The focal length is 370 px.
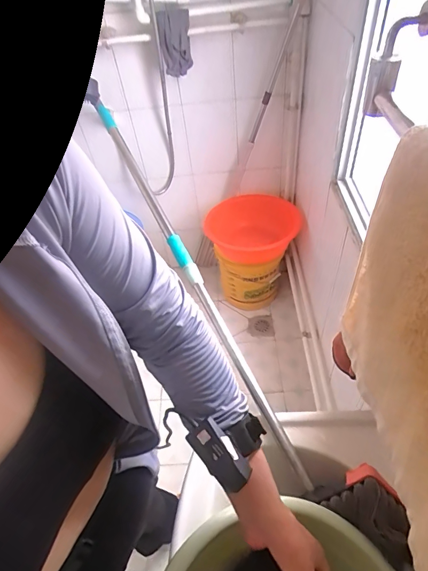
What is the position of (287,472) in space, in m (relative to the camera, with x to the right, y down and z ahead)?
(0.116, 0.297, 0.580)

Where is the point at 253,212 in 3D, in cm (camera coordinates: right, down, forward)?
(16.3, -29.9, 149.0)

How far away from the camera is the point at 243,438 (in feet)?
1.32

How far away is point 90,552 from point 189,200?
4.484 ft

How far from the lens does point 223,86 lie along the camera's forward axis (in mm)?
1240

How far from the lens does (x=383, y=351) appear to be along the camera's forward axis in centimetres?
29.5

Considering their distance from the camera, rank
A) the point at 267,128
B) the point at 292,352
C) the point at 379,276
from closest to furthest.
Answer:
the point at 379,276 → the point at 267,128 → the point at 292,352

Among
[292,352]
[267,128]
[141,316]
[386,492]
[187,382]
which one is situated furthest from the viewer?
[292,352]

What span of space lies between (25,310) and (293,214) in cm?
130.0

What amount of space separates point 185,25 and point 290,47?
0.33 m

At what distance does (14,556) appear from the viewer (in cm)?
26.1

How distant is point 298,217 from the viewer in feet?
4.60

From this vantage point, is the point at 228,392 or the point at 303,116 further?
the point at 303,116

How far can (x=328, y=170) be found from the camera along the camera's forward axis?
1.24m

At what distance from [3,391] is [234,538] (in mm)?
432

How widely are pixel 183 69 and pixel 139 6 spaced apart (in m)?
0.20

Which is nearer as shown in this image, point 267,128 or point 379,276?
point 379,276

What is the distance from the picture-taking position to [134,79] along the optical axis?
48.69 inches

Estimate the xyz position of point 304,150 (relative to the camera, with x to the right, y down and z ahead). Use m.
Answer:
(0.323, -0.479, 1.285)

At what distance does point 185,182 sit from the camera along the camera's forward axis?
1.53 m

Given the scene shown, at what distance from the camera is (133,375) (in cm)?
28.6

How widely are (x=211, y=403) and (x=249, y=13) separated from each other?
3.810 ft
